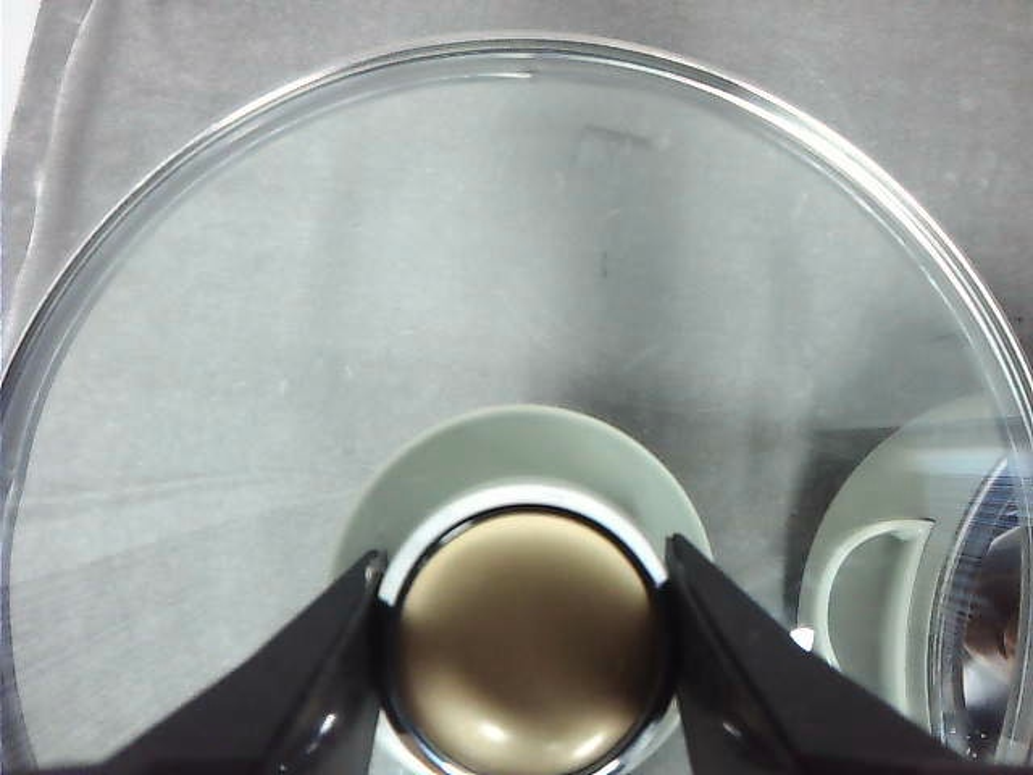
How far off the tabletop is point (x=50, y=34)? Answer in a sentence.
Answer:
Relative to the tabletop, the height of point (x=50, y=34) is 0 millimetres.
